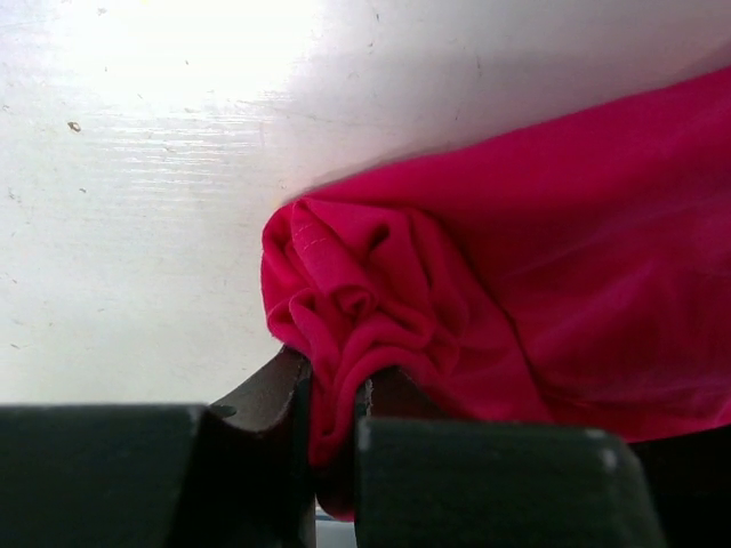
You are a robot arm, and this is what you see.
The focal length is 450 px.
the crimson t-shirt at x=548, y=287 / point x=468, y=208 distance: 0.044 m
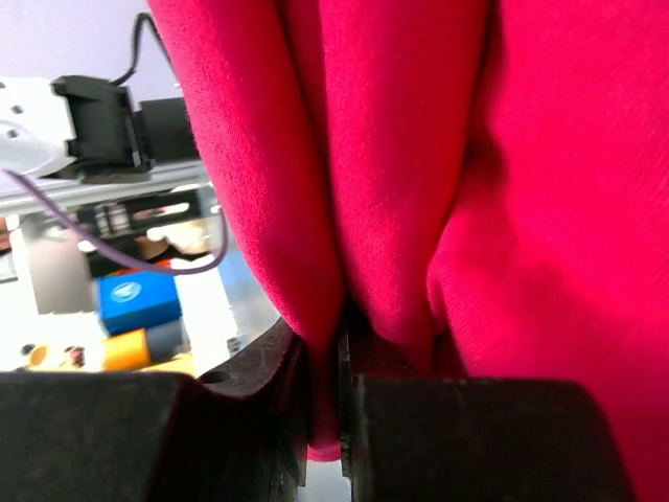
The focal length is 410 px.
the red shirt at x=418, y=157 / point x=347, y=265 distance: 0.032 m
